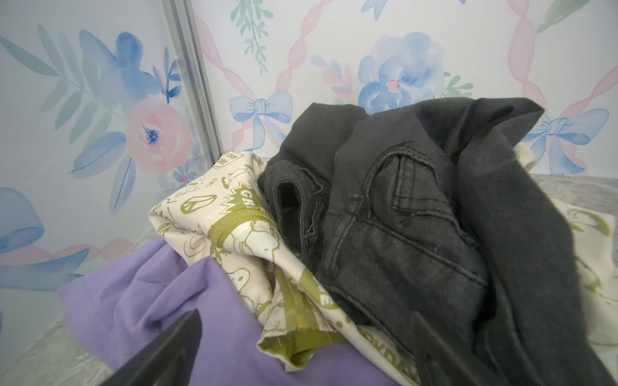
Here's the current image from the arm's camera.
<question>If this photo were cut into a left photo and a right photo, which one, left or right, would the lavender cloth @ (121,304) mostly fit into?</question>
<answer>left</answer>
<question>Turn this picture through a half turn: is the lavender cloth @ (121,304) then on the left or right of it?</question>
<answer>right</answer>
